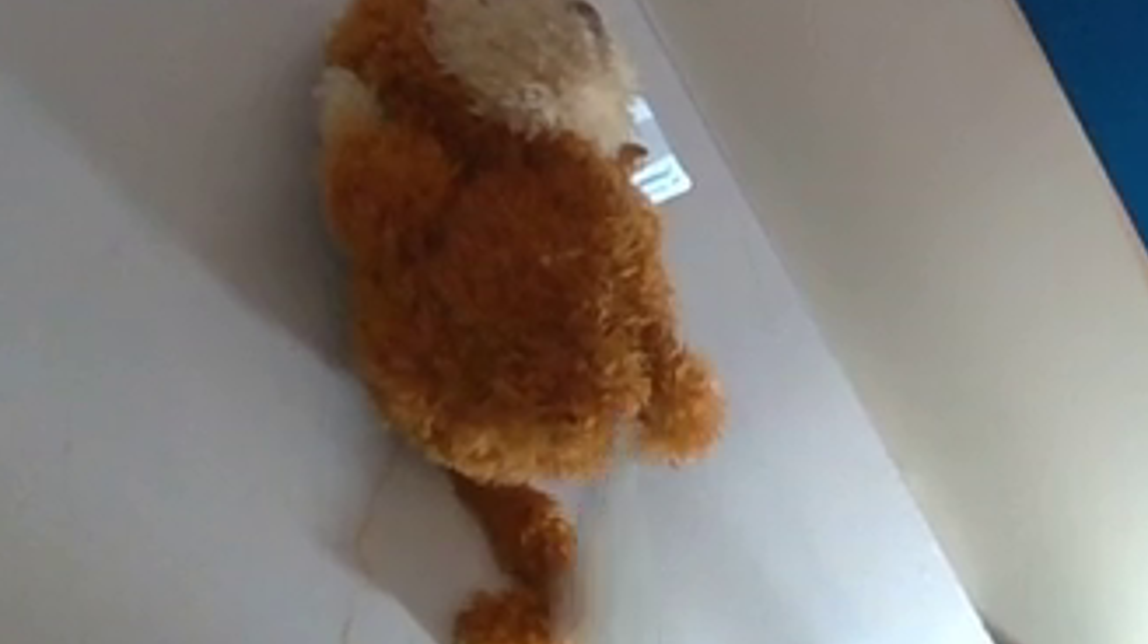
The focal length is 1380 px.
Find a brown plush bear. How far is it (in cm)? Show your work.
Position in the image: (505, 274)
Endpoints: (356, 349), (665, 258)
Size in the image = sqrt((665 - 356)^2 + (349 - 258)^2) = 322 px
True size: about 9.7 cm
Distance from the camera = focal length * true size / size in the image = 1380 * 9.7 / 322 = 41.6 cm
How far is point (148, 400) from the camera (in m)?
0.39
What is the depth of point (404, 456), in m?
0.44
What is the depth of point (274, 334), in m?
0.42
